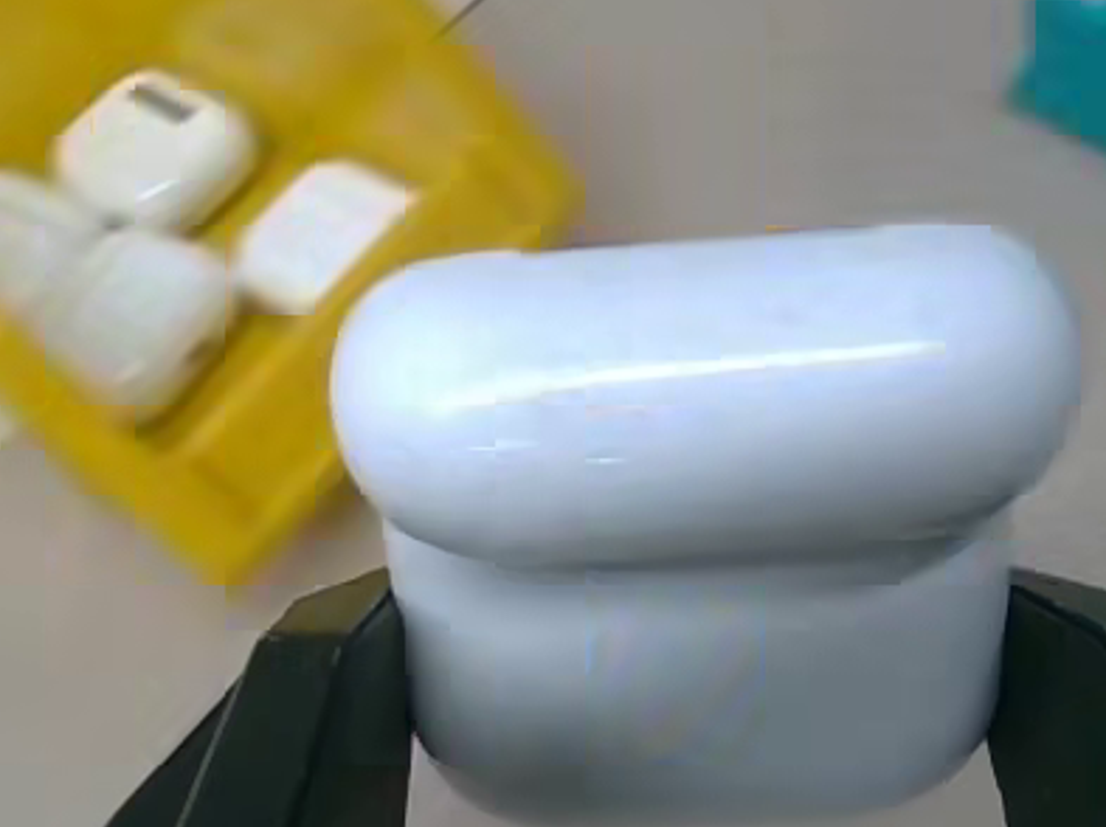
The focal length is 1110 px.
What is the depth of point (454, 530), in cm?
7.4
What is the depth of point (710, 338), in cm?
7.2
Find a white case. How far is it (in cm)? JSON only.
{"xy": [704, 524], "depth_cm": 7.4}
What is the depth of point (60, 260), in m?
0.27
